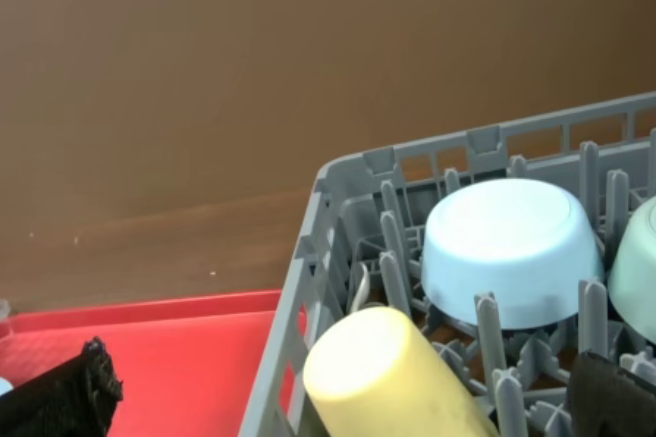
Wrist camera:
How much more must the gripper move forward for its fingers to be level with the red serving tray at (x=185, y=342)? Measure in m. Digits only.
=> 0.26
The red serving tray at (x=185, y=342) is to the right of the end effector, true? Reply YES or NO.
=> NO.
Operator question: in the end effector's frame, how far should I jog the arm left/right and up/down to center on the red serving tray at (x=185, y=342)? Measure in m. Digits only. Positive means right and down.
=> -0.14, 0.22
